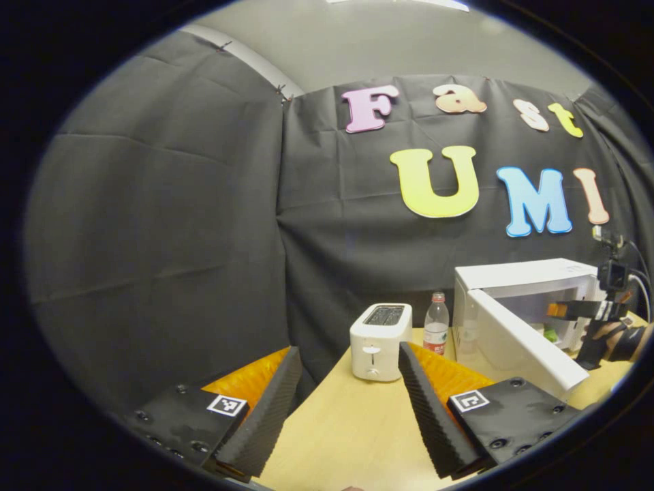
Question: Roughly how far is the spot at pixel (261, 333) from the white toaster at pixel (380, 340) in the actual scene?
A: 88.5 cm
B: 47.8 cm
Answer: B

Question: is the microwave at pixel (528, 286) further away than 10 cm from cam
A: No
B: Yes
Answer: B

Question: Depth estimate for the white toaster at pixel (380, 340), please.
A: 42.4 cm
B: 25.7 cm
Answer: A

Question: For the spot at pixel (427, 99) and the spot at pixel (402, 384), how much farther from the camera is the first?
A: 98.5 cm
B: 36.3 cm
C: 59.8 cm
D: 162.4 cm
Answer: B

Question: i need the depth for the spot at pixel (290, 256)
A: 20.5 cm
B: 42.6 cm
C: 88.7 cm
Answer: C

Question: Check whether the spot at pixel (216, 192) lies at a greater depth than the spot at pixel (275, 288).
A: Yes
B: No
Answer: B

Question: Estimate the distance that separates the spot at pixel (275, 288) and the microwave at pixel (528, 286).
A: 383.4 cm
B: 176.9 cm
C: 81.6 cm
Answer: C

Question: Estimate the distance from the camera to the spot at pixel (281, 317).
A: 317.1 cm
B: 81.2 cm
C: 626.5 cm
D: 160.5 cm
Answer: B

